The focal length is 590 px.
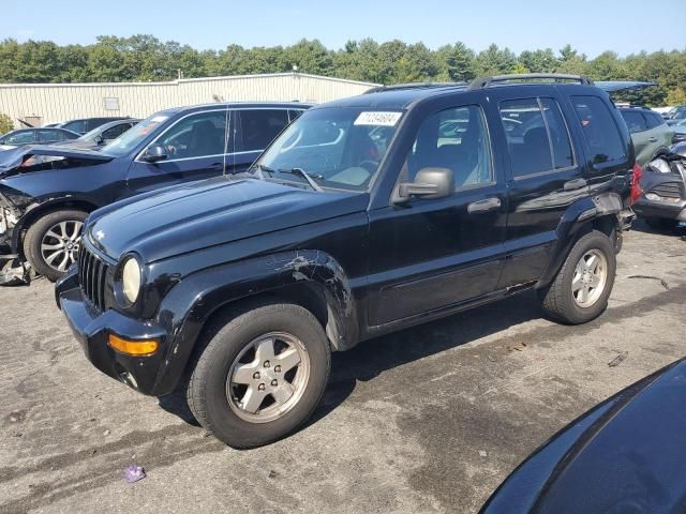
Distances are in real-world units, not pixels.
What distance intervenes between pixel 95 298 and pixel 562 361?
3.30m

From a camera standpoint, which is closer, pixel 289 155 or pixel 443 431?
pixel 443 431

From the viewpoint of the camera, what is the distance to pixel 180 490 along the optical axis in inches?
116

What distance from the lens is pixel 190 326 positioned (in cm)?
296

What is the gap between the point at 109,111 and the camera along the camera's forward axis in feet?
117

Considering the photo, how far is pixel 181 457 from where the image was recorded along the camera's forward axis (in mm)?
3244

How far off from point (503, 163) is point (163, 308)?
256cm

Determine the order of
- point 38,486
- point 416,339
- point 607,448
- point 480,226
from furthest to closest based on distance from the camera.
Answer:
point 416,339
point 480,226
point 38,486
point 607,448

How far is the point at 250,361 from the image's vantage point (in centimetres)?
328

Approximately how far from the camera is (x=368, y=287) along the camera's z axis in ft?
11.7

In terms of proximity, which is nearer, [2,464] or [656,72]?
[2,464]

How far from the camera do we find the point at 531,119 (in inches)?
178

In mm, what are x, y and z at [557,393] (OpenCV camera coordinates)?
(1435, 912, 3920)

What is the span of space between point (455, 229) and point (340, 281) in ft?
3.19

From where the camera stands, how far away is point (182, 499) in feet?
9.50

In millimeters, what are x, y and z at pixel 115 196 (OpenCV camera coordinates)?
(-2526, -672, 6512)

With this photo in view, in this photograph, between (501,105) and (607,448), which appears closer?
(607,448)

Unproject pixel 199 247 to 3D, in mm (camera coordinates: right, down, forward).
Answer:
(-743, -47, 3051)

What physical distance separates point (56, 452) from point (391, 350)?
2.41 meters

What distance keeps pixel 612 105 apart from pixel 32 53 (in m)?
88.4

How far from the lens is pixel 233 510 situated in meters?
2.82

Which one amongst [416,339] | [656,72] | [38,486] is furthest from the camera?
[656,72]

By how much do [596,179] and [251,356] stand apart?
3248 millimetres
